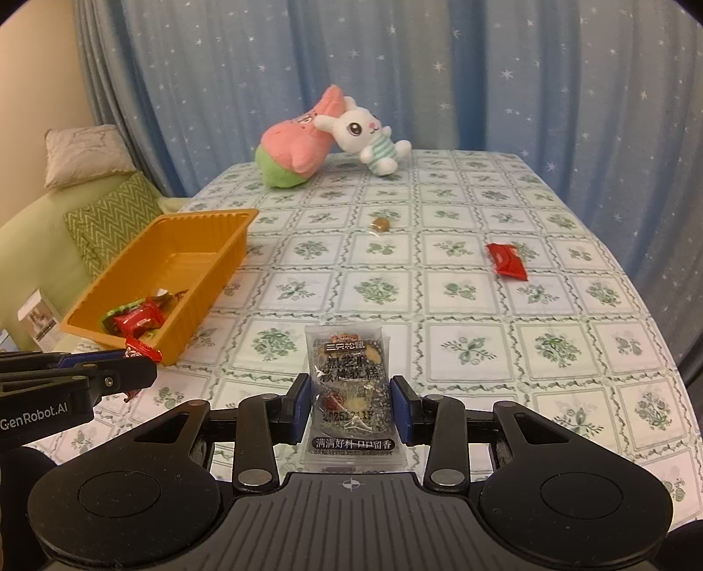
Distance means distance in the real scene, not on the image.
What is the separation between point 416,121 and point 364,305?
647 millimetres

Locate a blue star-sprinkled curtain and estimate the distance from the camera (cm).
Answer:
[440,66], 61.5 cm

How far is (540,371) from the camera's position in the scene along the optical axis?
28.1cm

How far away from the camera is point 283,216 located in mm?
558

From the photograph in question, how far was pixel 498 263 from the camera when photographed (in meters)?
0.400

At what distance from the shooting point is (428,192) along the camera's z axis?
57.2cm

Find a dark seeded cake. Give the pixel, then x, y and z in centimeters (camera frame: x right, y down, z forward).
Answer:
[349,382], at (0.0, 3.4, 13.8)

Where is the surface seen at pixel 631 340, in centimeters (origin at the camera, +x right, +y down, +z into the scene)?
(33.2, 4.2, 28.0)

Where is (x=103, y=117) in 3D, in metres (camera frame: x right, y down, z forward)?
(-1.267, -0.961, 1.124)

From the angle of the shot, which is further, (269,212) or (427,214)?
(269,212)

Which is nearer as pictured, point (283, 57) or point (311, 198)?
point (311, 198)

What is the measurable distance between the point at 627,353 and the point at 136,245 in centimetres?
69.9

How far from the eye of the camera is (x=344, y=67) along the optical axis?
2.472 ft

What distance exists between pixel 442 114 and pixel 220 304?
687mm

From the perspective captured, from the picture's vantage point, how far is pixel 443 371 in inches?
11.84

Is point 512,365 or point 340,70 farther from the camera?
point 340,70

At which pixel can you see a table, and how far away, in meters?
(483, 316), 0.344 meters

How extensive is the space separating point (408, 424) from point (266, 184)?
0.652m

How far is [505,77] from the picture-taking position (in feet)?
2.066

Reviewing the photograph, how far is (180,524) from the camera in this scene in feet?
0.133
